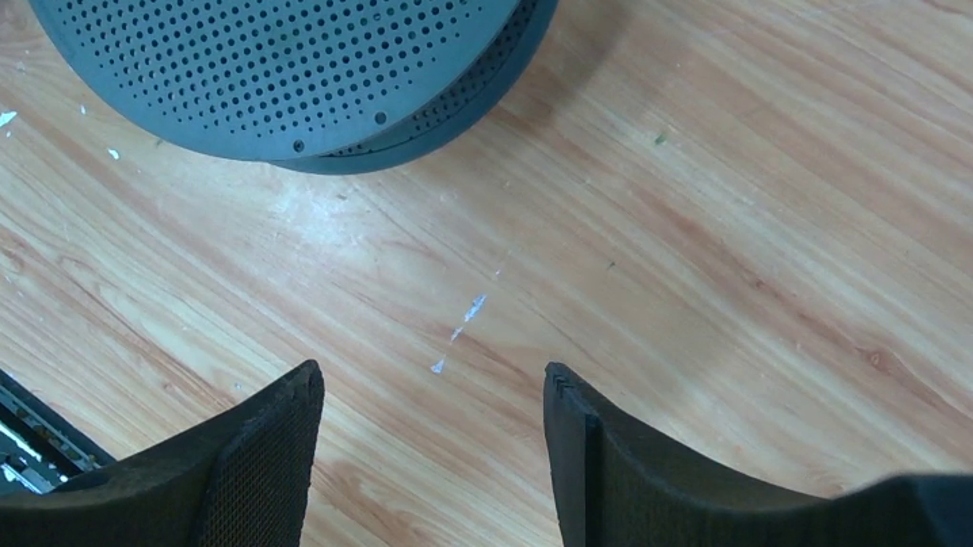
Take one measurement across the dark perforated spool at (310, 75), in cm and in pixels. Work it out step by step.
Actual size ≈ 16.3 cm
Endpoints: (81, 75), (516, 75)
Size in the image = 516 − 81 = 435 px
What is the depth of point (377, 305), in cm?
26.8
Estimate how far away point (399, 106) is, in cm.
18.8
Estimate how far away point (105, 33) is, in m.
0.203
